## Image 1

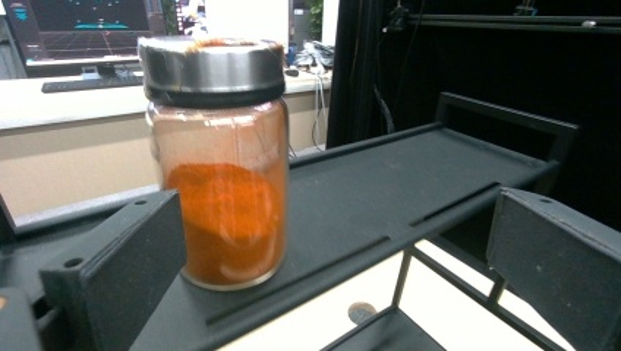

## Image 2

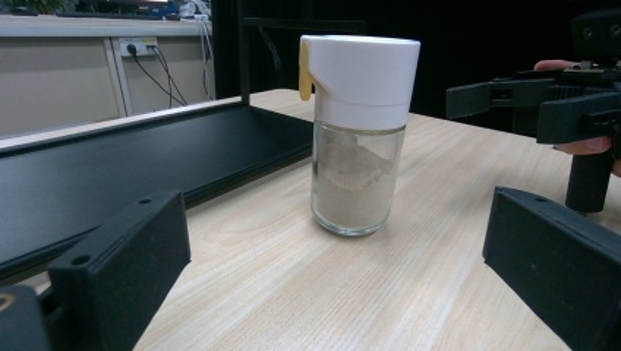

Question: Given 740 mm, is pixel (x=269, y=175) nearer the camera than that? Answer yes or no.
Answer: Yes.

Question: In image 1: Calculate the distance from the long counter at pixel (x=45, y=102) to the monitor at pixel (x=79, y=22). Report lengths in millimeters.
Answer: 1624

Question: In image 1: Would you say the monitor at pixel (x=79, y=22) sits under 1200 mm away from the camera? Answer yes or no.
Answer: No.

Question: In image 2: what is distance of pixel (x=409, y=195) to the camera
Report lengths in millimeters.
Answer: 310

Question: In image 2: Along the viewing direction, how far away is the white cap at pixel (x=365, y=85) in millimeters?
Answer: 189

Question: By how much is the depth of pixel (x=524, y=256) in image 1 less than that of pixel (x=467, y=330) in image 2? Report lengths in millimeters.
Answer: 91

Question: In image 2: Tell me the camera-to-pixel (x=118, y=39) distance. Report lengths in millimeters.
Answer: 1333

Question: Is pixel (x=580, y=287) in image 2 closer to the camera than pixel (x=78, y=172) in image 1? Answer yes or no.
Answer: Yes.

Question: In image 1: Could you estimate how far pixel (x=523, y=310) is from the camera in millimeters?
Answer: 542

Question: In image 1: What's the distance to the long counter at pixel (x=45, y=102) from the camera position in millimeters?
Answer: 1194

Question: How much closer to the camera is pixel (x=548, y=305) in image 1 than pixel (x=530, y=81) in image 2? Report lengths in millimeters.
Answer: 172

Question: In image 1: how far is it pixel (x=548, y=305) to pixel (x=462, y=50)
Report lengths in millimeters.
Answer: 948

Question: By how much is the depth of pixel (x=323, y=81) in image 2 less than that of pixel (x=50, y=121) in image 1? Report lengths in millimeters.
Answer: 879

